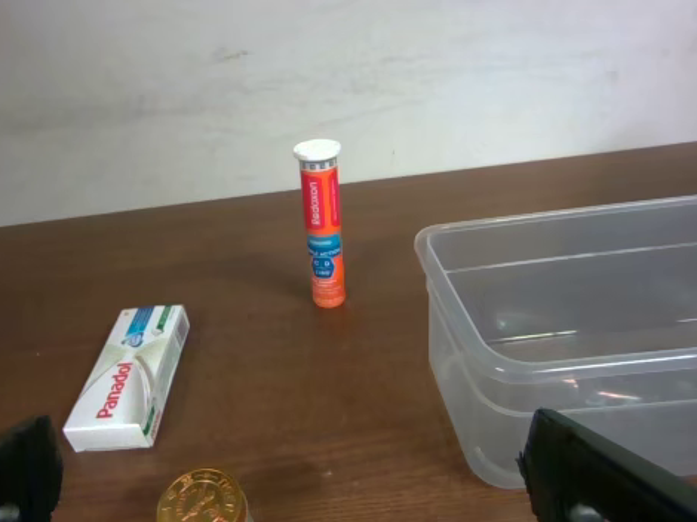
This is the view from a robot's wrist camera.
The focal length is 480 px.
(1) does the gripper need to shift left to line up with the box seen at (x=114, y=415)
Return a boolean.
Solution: True
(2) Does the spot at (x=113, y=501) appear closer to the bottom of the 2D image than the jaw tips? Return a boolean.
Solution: True
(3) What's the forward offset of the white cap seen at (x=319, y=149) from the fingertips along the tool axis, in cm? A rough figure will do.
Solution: Approximately 27 cm
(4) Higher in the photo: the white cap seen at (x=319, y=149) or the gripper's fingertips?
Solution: The white cap seen at (x=319, y=149)
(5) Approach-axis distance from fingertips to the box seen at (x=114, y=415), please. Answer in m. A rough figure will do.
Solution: Approximately 0.15 m
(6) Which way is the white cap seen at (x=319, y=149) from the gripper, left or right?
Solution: Right
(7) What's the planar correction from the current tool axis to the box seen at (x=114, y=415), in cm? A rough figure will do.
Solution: Left 11 cm / down 14 cm
